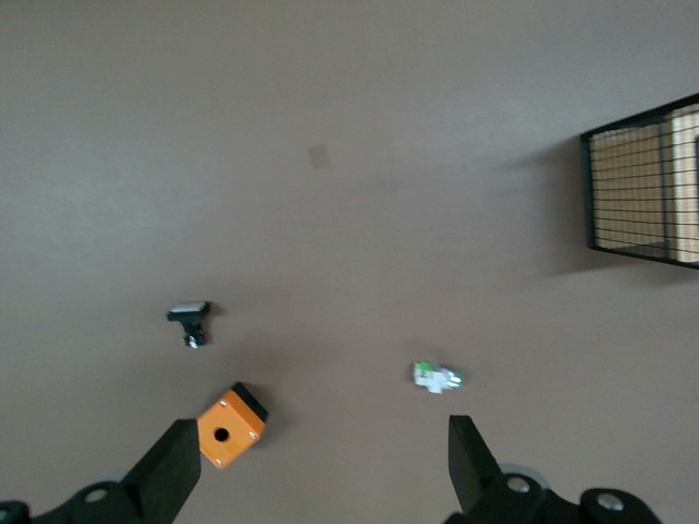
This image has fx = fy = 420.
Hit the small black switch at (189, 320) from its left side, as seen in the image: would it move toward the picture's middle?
yes
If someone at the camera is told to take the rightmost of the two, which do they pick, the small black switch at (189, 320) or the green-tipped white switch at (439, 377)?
the green-tipped white switch
